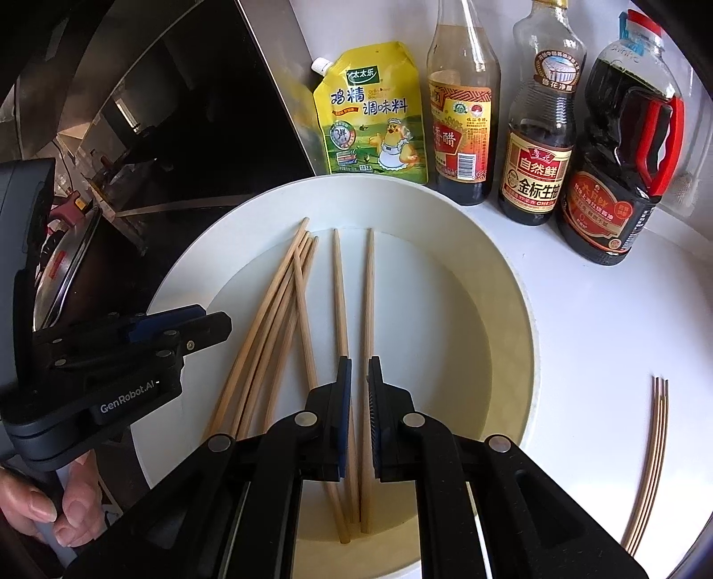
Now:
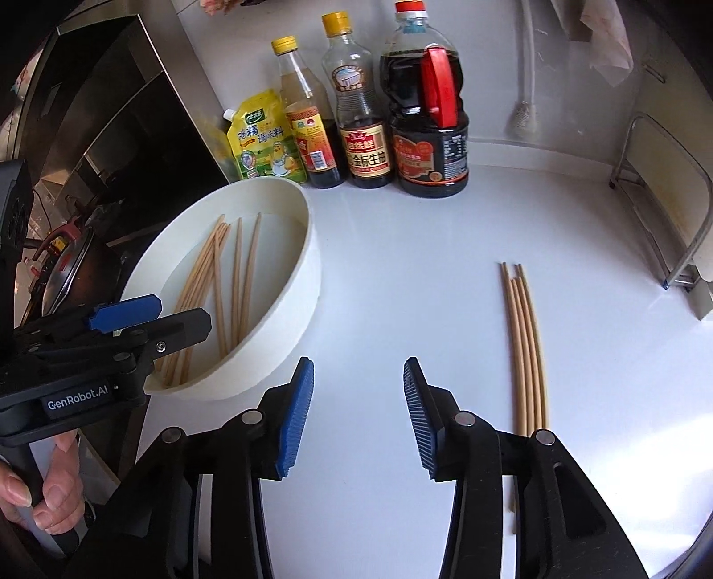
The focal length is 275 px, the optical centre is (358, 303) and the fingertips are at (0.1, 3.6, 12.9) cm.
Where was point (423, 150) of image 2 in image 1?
[620, 211]
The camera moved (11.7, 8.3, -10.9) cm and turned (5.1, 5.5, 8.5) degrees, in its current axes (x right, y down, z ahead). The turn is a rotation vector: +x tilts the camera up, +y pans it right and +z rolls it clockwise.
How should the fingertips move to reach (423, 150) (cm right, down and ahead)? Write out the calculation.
Same point in image 1: (620, 211)
Lens distortion: too large to triangulate
Estimated depth ≈ 27.5 cm
Right of the camera ≈ 7.5 cm
Down from the camera ≈ -17.7 cm
From the fingertips = (right, down, depth) − fingertips = (7.5, -17.7, 27.5) − (0.1, 3.6, 12.9) = (7.4, -21.3, 14.6) cm
Between the fingers? no
